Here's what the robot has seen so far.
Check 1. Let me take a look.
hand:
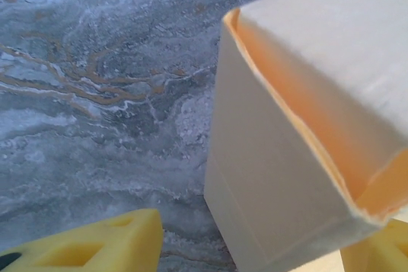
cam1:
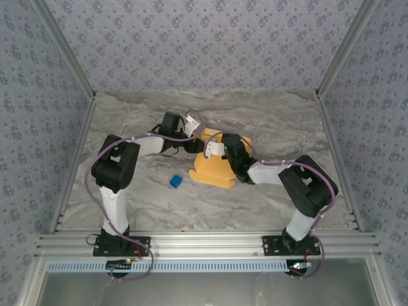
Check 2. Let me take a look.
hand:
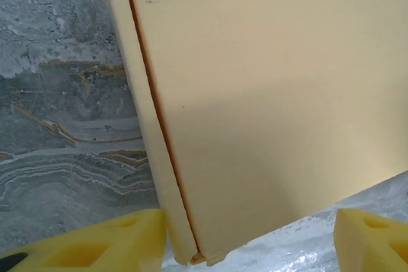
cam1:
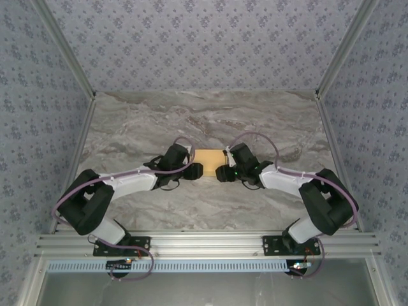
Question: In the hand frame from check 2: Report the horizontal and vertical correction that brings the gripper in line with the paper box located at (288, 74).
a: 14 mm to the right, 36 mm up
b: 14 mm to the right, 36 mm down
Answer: a

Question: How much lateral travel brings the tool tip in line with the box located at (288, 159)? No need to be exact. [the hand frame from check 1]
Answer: 7 mm to the right

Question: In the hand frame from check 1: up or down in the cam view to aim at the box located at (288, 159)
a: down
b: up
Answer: b

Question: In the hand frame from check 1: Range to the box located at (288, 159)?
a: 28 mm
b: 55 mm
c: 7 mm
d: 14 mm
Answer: b

